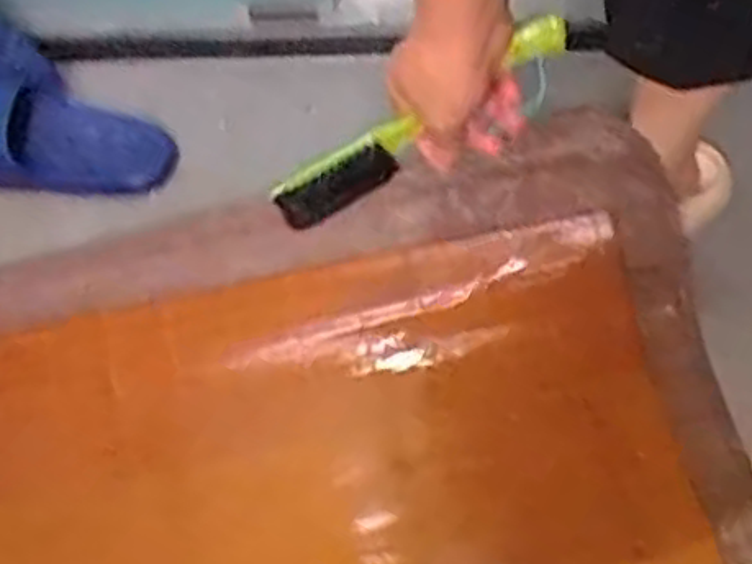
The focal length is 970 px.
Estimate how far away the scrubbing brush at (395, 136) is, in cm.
60.7
